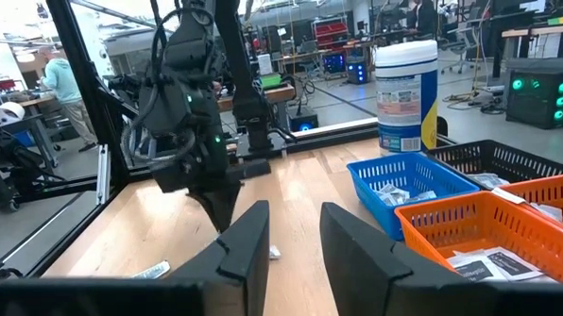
the orange bin seen at (466,223) gripper-relative location (centimeters; use signs: + is right and down and forward) = 23, 13, 22
